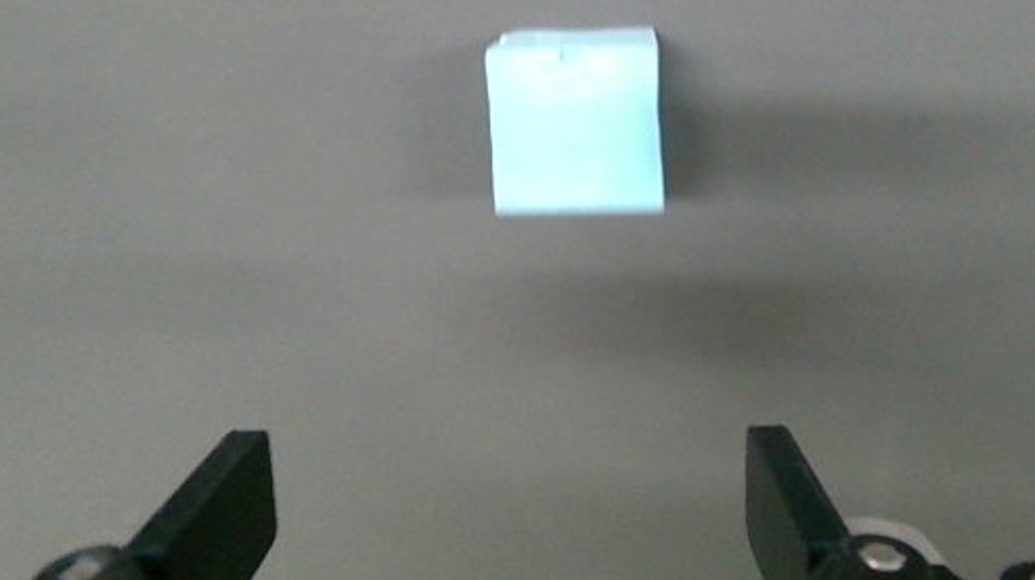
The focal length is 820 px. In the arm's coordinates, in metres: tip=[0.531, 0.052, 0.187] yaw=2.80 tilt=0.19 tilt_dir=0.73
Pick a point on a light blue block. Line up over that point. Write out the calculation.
Light blue block: pixel (573, 93)
Where the gripper would land: (579, 207)
Offset right in the picture ≈ 0.002 m
Offset up in the picture ≈ 0.057 m
Picture right, in the arm's axes = (cos(yaw), sin(yaw)) = (cos(2.80), sin(2.80)) = (-0.942, 0.335)
Picture up, in the arm's axes = (-sin(yaw), cos(yaw)) = (-0.335, -0.942)
Move = offset right × picture right + offset up × picture up = 0.002 × (-0.942, 0.335) + 0.057 × (-0.335, -0.942) = (-0.021, -0.053) m
Target = tip + move = (0.531, 0.052) + (-0.021, -0.053) = (0.510, -0.001) m
Length of the move = √((-0.021)² + (-0.053)²) = 0.057 m
Already lined up (within 0.02 m)? 0.057 ≥ 0.02, so no
